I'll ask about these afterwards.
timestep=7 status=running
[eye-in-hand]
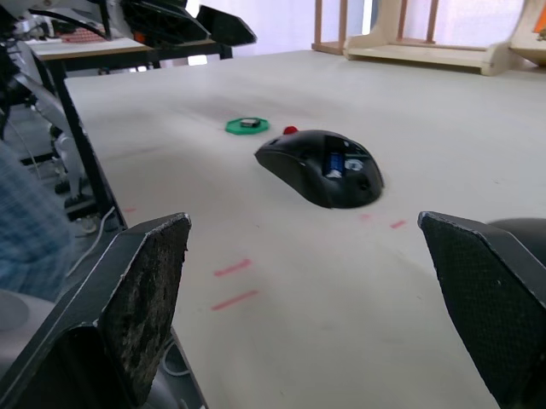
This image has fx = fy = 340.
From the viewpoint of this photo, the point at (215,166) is 11.3 inches away.
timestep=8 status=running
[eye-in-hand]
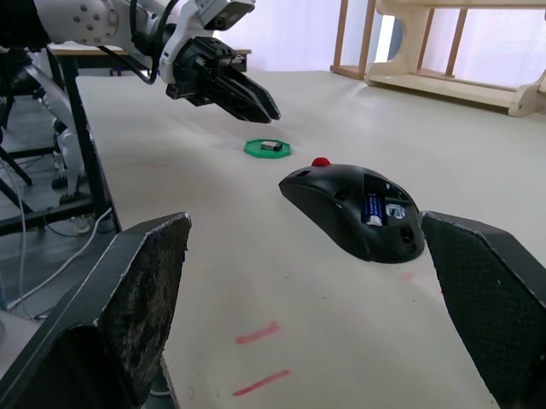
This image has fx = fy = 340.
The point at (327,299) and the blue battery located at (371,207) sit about 2.5 inches from each other.
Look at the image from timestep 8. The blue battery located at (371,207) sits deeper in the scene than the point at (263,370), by 2.7 inches.
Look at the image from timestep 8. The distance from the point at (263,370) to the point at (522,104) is 25.5 inches.
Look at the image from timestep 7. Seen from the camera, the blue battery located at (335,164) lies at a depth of 8.7 inches.
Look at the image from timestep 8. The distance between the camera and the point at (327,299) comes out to 6.4 inches.
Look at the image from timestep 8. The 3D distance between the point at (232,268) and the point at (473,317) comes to 4.9 inches.
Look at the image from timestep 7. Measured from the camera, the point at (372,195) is 8.9 inches away.
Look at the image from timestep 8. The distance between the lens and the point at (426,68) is 34.2 inches.
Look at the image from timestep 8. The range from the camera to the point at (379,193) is 8.1 inches.
